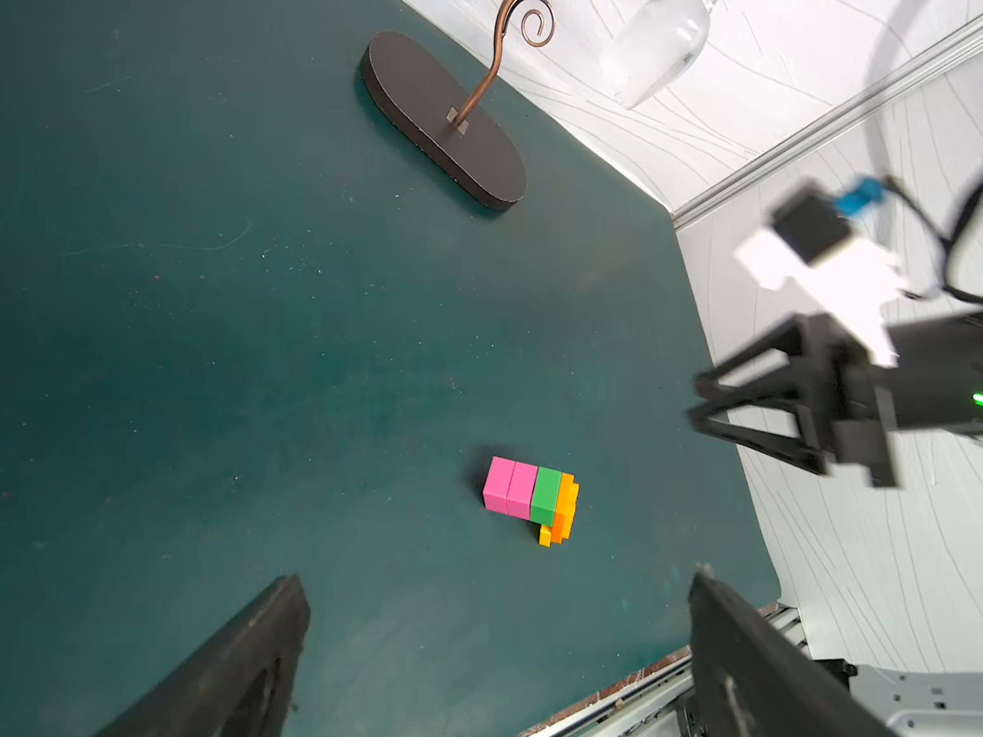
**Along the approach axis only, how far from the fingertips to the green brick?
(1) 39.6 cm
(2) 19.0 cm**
2

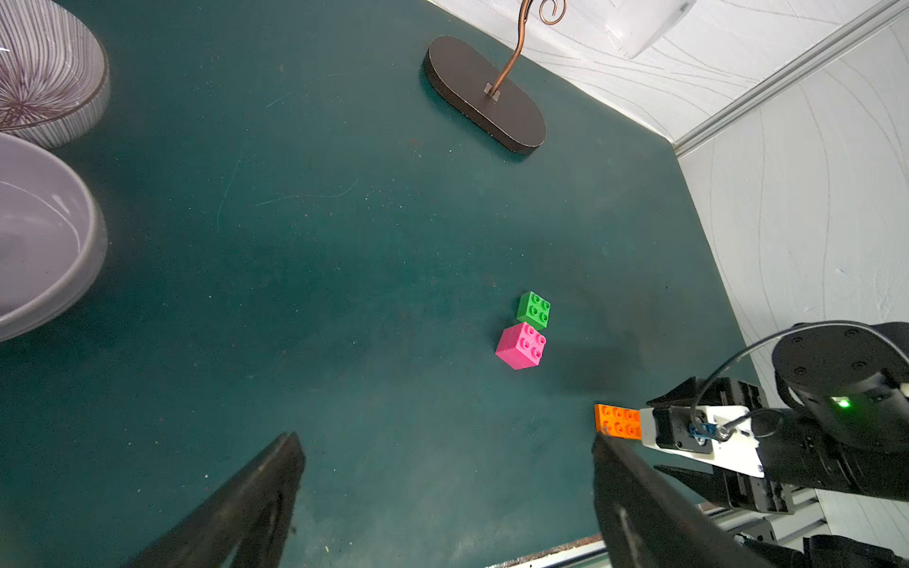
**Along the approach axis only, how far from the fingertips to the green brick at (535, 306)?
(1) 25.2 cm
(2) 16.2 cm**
1

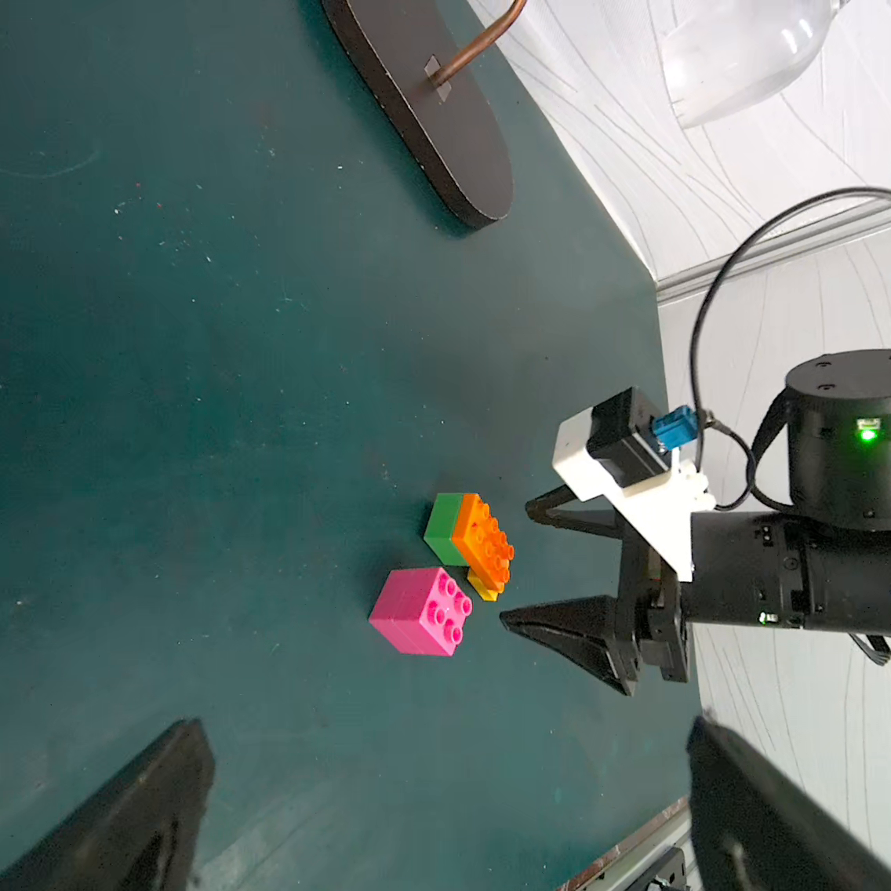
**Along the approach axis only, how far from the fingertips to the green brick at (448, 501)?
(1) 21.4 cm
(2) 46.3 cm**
1

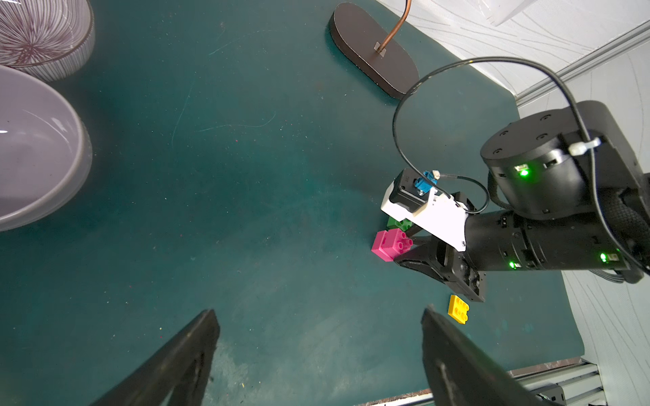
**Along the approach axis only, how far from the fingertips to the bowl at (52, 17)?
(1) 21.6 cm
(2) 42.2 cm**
1

